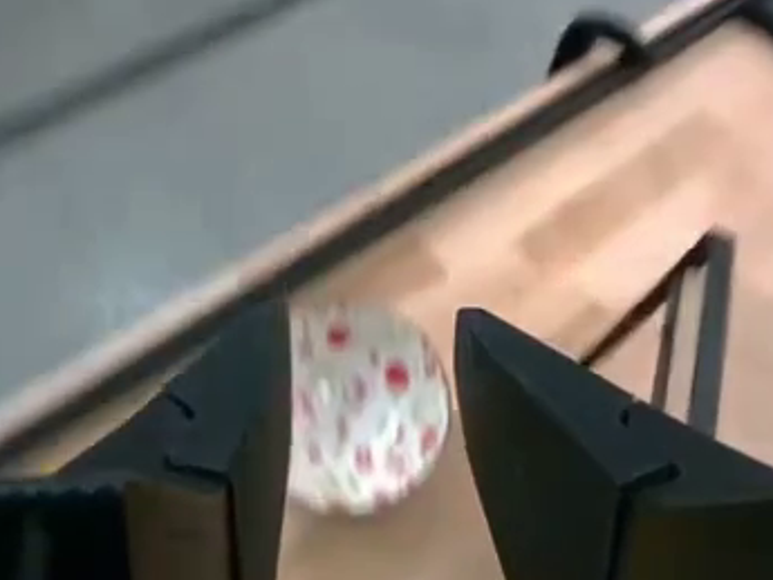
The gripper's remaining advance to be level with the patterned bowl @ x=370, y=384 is 30.5cm.
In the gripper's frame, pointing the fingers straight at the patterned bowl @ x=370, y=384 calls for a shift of 2.4cm to the right and 20.9cm down.
